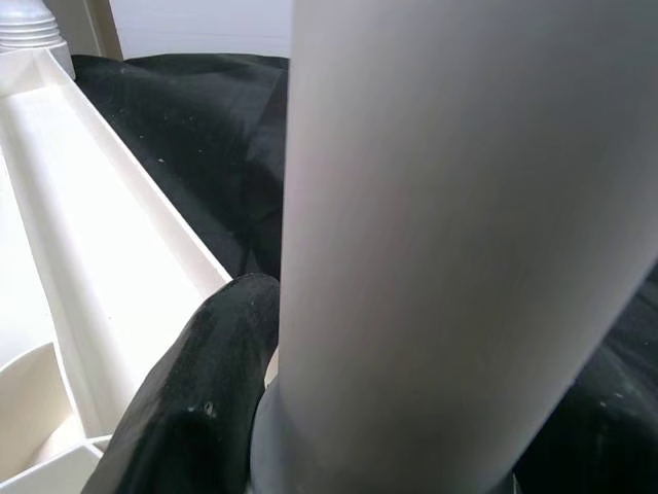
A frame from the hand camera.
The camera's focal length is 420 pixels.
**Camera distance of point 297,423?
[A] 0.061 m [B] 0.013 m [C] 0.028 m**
[A]

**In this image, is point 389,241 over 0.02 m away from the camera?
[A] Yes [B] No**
[A]

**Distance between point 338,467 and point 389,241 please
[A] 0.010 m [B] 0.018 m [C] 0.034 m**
[C]

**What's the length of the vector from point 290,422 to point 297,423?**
0.002 m

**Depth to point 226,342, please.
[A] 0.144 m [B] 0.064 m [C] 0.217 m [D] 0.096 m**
[B]

